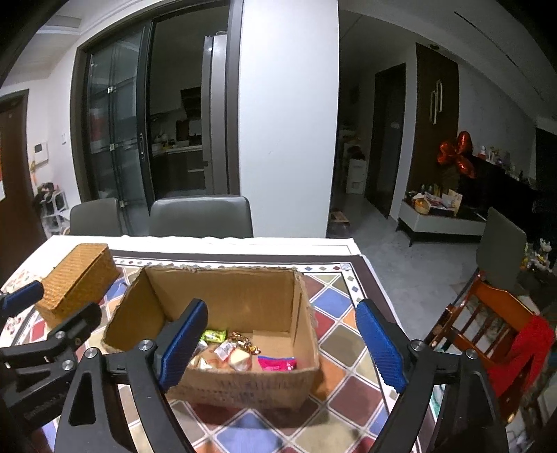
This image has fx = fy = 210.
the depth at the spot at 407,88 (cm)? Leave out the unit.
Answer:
168.1
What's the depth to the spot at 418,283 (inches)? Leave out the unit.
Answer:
59.9
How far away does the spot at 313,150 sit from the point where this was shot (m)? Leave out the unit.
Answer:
1.221
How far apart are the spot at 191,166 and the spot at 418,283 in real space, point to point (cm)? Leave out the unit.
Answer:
337.9
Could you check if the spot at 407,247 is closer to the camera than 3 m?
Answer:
yes
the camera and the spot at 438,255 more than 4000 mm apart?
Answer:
no
